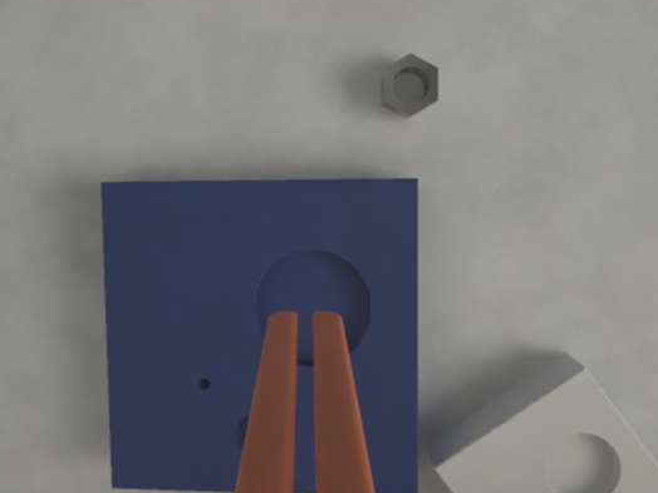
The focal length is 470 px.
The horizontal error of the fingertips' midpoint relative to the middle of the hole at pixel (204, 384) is 5.9 centimetres.
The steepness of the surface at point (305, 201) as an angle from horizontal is 0°.
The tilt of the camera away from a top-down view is 9°.
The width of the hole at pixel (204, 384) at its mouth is 0.4 centimetres.
